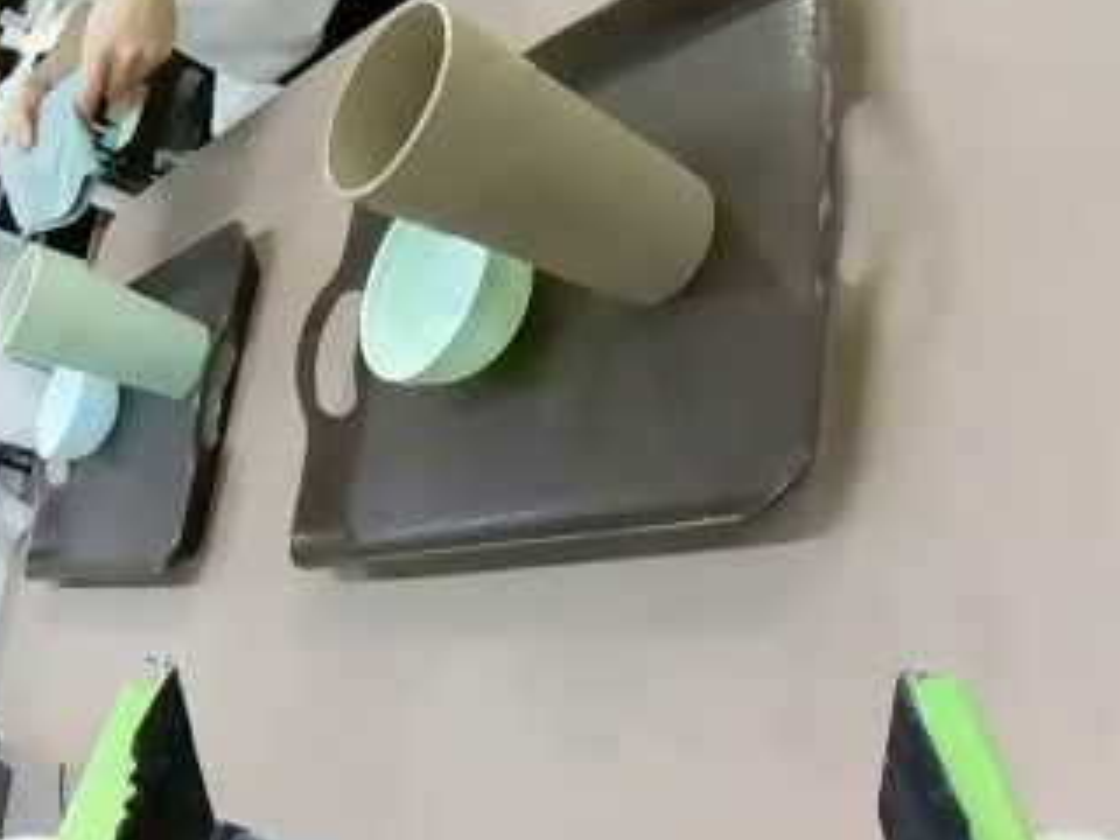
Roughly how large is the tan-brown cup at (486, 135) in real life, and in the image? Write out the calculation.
Actual size ≈ 16.7 cm
Endpoints: (348, 84), (712, 220)
Size in the image = √((712 − 348)² + (220 − 84)²) = 389 px
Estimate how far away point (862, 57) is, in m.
0.522
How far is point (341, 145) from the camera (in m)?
0.519
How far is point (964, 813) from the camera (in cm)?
10.4
